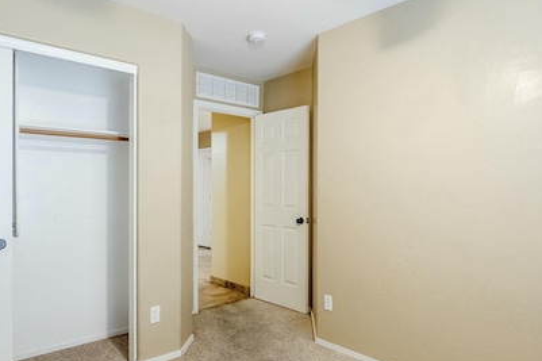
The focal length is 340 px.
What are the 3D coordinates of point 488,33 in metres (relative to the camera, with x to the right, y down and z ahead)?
(1.23, -0.83, 1.98)

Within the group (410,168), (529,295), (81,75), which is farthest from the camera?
(81,75)

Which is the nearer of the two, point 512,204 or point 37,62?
point 512,204

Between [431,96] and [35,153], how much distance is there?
2816mm

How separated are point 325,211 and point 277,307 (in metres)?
1.42

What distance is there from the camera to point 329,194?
2.73 metres

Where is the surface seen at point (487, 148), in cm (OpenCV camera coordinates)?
(123, -18, 198)

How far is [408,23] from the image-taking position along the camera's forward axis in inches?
90.2

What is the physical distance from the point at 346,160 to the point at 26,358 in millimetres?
2772

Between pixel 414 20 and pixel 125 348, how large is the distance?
3.16 metres

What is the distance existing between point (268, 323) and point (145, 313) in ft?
3.99

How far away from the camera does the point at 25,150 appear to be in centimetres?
252

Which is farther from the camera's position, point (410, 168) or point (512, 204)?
point (410, 168)

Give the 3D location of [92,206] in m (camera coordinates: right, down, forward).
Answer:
(-1.47, 0.21, 2.81)

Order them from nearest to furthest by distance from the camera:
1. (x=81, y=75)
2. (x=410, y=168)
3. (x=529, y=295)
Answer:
(x=529, y=295) → (x=410, y=168) → (x=81, y=75)

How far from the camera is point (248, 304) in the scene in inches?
145

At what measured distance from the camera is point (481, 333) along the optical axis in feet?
6.45

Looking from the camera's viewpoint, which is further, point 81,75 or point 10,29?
point 81,75

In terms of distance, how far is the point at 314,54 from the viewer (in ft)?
10.4

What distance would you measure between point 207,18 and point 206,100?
105 centimetres

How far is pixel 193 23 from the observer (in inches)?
103

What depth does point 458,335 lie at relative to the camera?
205 cm

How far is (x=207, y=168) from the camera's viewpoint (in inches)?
299
